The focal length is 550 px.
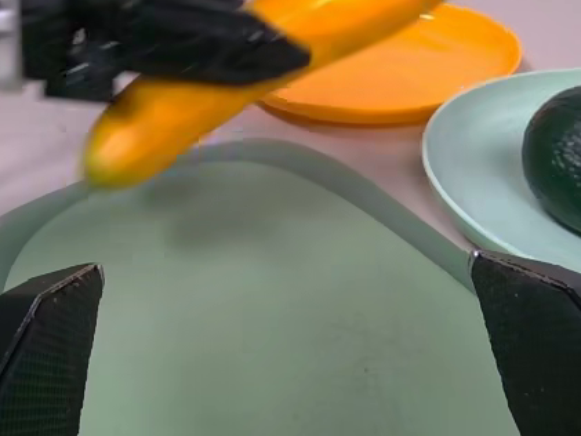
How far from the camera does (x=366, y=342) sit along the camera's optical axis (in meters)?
0.202

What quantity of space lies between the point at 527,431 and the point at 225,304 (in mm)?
147

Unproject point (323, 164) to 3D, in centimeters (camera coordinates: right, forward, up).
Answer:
(1.7, 29.6, 2.8)

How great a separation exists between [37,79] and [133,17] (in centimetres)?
3.9

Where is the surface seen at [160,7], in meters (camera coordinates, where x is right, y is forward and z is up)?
(-0.041, 0.172, 0.067)

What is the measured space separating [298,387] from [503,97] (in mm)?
220

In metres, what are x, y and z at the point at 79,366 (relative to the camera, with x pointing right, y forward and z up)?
(-0.033, 0.083, -0.024)

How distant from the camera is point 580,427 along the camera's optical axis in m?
0.074

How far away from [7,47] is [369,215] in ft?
0.538

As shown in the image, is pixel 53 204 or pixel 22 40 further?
pixel 53 204

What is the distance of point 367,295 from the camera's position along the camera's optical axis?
220 mm

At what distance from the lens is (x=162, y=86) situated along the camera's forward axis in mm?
194

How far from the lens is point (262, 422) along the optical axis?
0.580 feet

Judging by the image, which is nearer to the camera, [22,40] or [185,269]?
[22,40]

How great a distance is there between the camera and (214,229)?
9.98 inches

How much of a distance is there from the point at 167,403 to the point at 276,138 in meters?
0.181

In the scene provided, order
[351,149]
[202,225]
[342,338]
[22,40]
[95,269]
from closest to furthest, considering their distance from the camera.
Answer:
[95,269], [22,40], [342,338], [202,225], [351,149]

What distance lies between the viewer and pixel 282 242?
0.246 meters

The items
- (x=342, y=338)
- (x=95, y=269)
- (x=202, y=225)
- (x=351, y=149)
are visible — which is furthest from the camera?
(x=351, y=149)

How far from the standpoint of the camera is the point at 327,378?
190 millimetres

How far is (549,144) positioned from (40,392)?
233mm

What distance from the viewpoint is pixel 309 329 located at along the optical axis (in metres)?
0.208

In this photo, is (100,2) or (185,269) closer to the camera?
(100,2)
